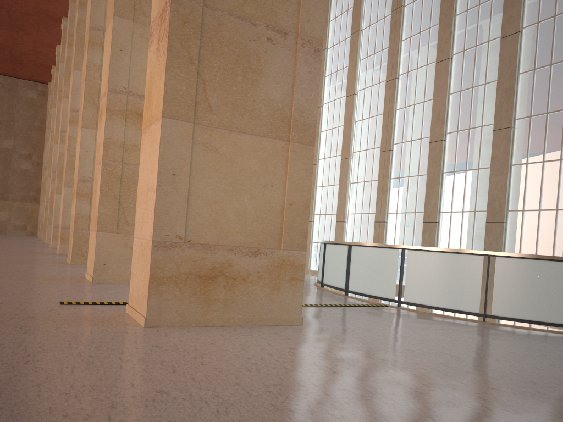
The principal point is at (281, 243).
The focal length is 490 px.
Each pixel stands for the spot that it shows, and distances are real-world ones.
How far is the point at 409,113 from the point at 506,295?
13.3 meters

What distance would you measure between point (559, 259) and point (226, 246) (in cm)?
785

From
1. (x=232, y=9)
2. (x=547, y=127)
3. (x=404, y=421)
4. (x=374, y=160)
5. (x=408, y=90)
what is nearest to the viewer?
(x=404, y=421)

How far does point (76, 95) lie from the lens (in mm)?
25600

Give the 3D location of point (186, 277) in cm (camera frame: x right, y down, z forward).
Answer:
(-165, 60, 842)

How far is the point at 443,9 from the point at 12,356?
21.8 meters

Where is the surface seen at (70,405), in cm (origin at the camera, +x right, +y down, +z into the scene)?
(-188, 145, 434)

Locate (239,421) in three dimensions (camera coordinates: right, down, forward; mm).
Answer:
(-366, 1572, 4288)

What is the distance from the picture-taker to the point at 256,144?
8.98 m

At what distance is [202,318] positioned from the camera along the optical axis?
28.1ft

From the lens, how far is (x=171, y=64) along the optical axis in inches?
321

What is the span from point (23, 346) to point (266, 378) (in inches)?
126

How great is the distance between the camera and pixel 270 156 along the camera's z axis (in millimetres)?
9127

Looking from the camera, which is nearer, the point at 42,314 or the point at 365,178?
the point at 42,314

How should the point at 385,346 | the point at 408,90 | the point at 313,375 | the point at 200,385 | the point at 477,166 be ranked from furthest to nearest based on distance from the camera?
the point at 408,90
the point at 477,166
the point at 385,346
the point at 313,375
the point at 200,385

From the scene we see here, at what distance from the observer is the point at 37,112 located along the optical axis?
55028mm

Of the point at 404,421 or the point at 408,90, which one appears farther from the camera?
the point at 408,90

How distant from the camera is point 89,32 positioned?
1971 centimetres

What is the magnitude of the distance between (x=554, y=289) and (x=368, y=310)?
434 centimetres

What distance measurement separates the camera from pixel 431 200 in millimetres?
21029

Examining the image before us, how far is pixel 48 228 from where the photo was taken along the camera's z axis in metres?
37.1

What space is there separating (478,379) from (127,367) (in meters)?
4.47

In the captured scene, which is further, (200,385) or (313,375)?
(313,375)
